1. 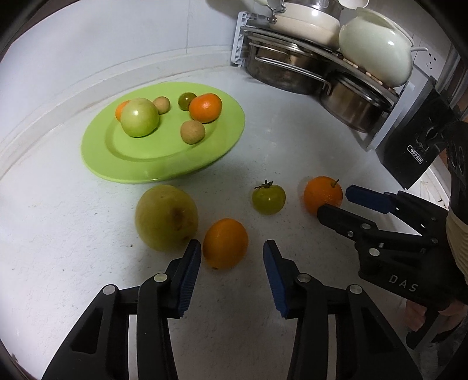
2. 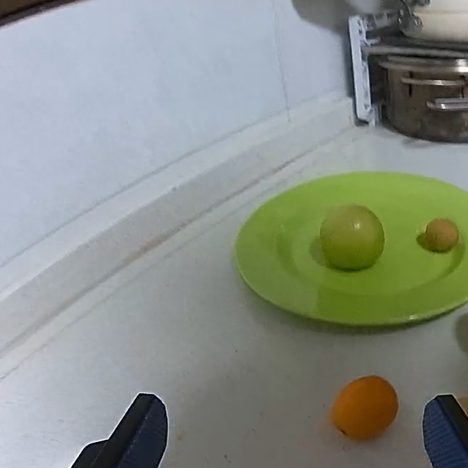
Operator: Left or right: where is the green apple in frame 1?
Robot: Left.
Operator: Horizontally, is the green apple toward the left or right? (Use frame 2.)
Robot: Right.
